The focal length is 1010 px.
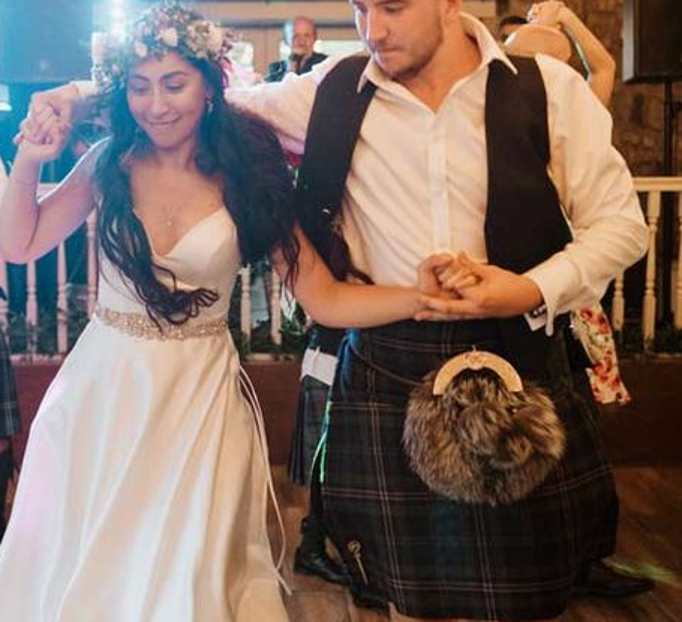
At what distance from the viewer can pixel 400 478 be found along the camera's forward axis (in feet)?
5.82

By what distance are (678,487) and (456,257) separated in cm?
289

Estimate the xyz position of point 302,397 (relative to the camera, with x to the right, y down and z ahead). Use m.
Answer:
(-0.11, 0.24, 2.84)

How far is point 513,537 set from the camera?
1726mm

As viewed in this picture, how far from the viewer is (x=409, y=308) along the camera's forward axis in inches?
66.8

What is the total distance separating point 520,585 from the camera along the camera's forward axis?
1731mm

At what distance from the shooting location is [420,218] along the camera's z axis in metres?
1.75

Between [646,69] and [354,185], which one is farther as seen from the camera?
[646,69]

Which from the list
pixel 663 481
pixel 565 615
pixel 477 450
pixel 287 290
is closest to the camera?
pixel 477 450

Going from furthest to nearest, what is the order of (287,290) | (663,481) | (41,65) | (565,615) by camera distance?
1. (41,65)
2. (663,481)
3. (565,615)
4. (287,290)

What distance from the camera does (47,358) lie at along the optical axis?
15.0 ft

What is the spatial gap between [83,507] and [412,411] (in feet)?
1.94

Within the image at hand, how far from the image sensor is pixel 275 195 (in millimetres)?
1861

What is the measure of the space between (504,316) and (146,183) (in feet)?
2.47

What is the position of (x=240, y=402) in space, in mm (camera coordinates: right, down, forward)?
(-187, 171, 1932)

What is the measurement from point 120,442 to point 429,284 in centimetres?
62

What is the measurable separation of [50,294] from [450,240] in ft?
13.0

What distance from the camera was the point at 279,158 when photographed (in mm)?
1913

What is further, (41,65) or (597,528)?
(41,65)

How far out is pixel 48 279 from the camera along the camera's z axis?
5.38 m

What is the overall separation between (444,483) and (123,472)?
1.79 ft

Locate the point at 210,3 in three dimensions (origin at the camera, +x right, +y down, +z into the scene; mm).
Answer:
(-1005, -2376, 7839)

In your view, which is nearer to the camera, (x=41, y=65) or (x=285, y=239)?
(x=285, y=239)
